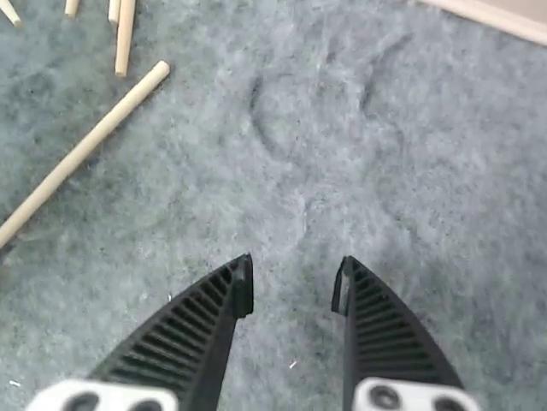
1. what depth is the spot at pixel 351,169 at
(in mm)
approx. 156 millimetres
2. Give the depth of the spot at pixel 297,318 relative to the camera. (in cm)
approx. 14.7 centimetres
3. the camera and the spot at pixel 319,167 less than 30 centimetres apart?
yep
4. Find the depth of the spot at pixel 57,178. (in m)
approx. 0.162 metres
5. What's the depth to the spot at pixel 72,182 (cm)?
approx. 16.4 centimetres
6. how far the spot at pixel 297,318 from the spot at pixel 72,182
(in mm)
approx. 110 millimetres
